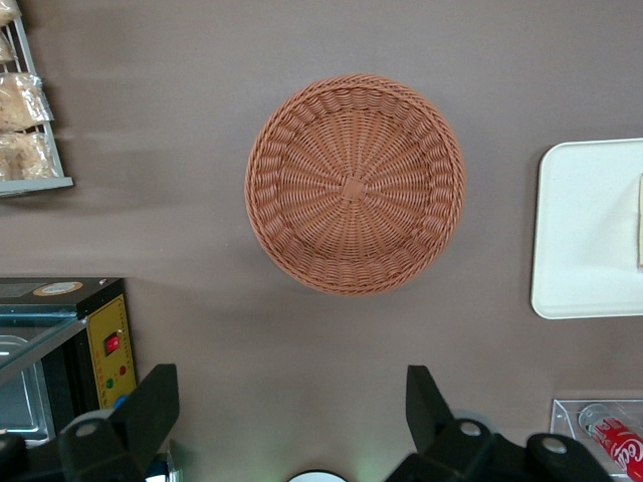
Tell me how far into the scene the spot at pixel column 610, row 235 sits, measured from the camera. Close to 574 millimeters.
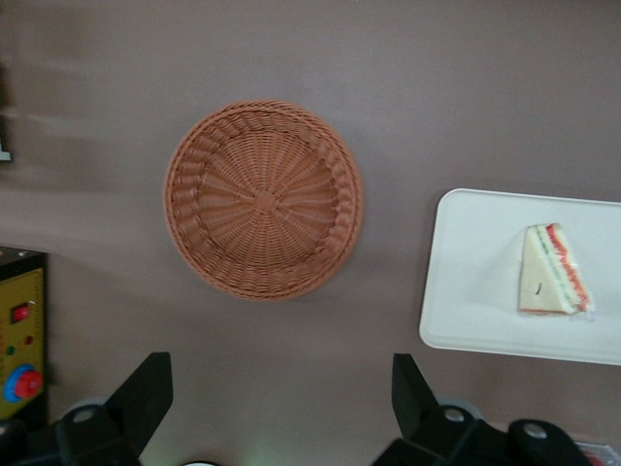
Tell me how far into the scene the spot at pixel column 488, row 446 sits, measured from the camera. Close to 98 millimeters.
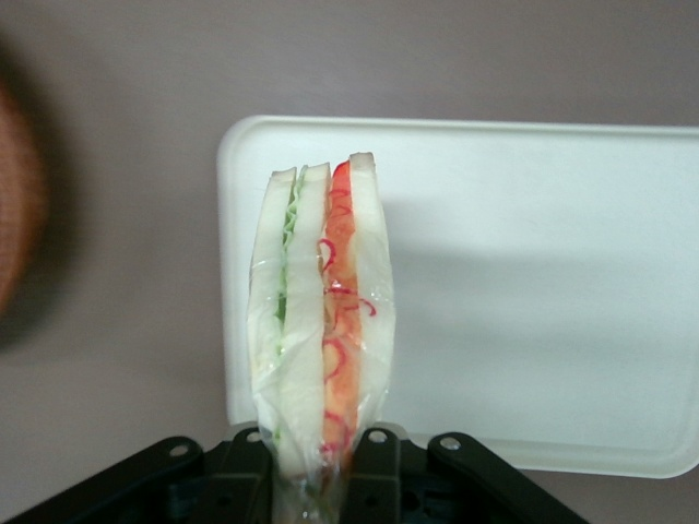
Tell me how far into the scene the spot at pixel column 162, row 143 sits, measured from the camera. Close to 318 millimeters.
